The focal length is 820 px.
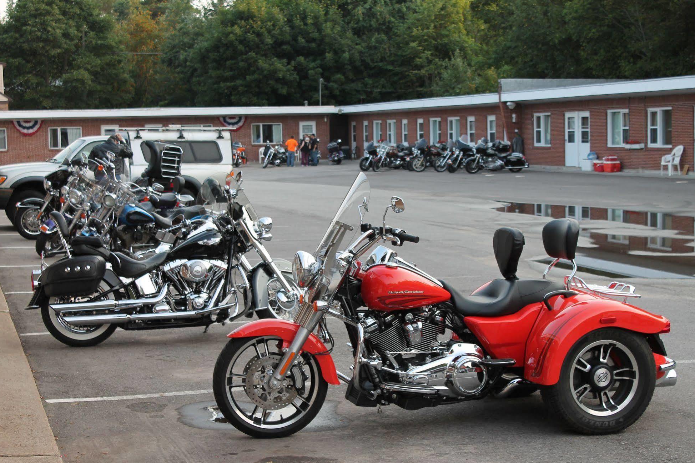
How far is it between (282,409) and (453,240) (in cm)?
1018

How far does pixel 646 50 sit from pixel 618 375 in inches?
1884

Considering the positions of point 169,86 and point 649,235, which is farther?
point 169,86

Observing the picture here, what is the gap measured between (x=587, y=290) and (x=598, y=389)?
0.72m

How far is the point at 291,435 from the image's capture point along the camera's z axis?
17.0 ft

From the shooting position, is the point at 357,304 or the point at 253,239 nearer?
the point at 357,304

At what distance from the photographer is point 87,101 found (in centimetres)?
6823

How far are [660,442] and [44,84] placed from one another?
7005cm

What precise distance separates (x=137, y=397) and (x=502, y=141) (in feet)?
117

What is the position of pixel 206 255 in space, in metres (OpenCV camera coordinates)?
(-1.32, 0.23, 7.74)

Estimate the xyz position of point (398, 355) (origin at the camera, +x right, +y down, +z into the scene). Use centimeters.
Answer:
(31, 77, 508)

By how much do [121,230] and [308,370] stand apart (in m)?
7.25

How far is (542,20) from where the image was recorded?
182ft

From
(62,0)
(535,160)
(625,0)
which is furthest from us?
(62,0)

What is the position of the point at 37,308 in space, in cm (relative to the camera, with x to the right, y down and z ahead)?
(-297, 74, 790)

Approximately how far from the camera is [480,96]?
135 ft

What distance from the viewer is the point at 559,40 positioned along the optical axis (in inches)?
2162

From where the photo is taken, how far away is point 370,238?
4.97 meters

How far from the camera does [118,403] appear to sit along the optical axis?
5.94 metres

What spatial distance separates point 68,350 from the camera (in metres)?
7.49

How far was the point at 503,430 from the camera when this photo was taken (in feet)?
17.3

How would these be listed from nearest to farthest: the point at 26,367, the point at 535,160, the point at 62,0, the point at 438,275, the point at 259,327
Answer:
the point at 259,327, the point at 26,367, the point at 438,275, the point at 535,160, the point at 62,0

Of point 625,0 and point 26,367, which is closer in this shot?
point 26,367
